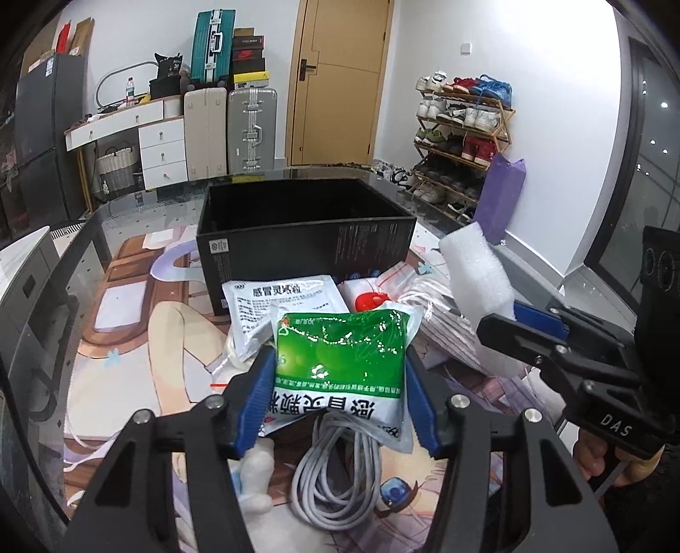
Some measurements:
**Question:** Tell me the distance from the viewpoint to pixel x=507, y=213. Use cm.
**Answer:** about 129.8 cm

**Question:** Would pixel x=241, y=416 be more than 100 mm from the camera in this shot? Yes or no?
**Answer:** no

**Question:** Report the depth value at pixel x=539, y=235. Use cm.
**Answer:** about 120.3 cm

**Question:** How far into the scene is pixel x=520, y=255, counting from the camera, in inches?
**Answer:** about 53.6 in

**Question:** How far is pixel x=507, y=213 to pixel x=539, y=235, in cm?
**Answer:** about 24.6 cm

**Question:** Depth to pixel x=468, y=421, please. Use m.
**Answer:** about 0.064 m

